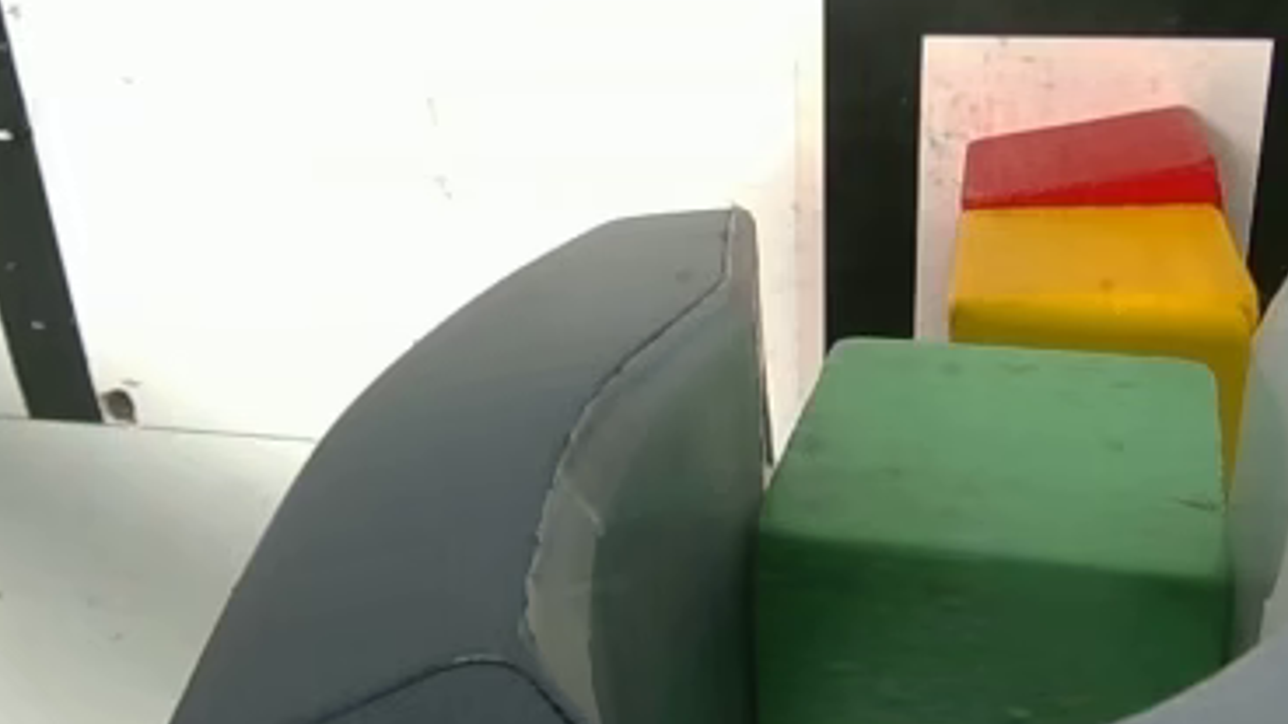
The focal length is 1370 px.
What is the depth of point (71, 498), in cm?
32.9
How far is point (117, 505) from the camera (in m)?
0.327
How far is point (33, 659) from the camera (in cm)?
35.2
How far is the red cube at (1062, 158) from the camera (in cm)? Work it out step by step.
Actual span ≈ 4.3 cm
Edges: (963, 161), (1215, 155)
Span in the image = sqrt((1215 - 963)^2 + (161 - 155)^2) = 252 px
Depth = focal length * actual span / span in the image = 1370 * 4.3 / 252 = 23.4 cm
